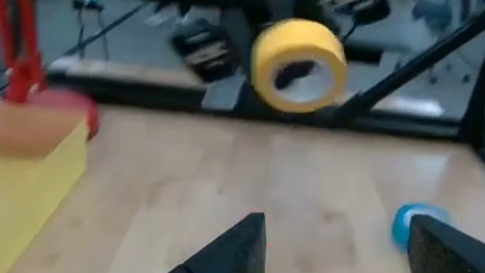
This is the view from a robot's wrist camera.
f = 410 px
Before grasping the yellow tape roll at (298,39), what lateral and vertical alignment move is needed (m)? Round it. Reply in plain English.
Answer:
Along its own axes, the gripper should go toward the yellow tape roll at (298,39) by 0.01m left and 0.04m up.
How far forward of the tool tip is the yellow tape roll at (298,39), along the tool axis (m)? Round it. Reply in plain English.
Answer:
To be level with the yellow tape roll at (298,39), the gripper must still advance 0.16m.
